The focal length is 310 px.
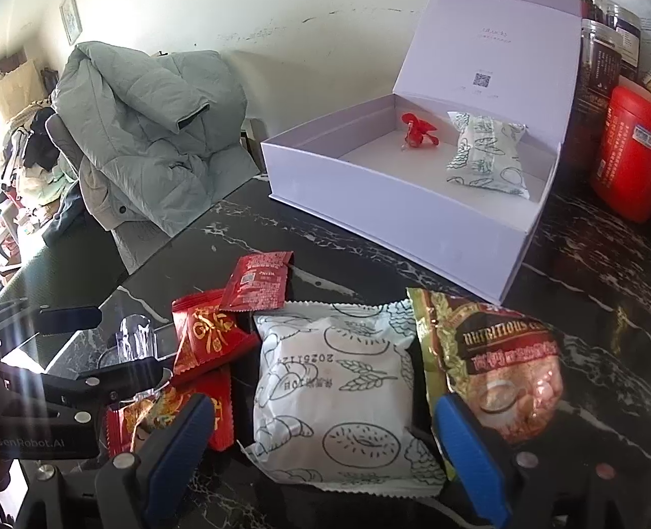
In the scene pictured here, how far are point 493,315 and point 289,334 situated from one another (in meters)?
0.096

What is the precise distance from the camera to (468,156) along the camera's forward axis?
10.25 inches

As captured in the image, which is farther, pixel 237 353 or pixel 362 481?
pixel 237 353

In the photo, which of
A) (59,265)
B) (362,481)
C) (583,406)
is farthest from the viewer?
(59,265)

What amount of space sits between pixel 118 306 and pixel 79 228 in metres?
0.717

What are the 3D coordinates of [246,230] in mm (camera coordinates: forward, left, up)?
(265, 68, 31)

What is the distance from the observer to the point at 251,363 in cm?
17.1

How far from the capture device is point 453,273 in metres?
0.196

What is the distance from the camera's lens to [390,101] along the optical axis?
365mm

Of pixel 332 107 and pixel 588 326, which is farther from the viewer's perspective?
pixel 332 107

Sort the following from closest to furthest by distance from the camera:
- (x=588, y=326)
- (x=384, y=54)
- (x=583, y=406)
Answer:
(x=583, y=406) < (x=588, y=326) < (x=384, y=54)

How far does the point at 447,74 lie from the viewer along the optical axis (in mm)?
320

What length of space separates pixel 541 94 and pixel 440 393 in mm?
353

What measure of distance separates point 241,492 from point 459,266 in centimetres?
18.3

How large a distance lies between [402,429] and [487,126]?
0.290 m

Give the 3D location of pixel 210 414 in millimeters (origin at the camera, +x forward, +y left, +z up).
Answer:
(98, 43, -54)

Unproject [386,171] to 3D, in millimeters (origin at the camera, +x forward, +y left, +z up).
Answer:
(310, -62, 98)

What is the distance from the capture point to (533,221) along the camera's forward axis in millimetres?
148

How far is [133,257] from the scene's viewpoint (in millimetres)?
645

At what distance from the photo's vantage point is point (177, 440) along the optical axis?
7.4 centimetres

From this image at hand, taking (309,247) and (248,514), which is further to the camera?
(309,247)

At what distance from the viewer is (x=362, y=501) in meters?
0.110

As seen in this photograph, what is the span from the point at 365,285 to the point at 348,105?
1.957 ft
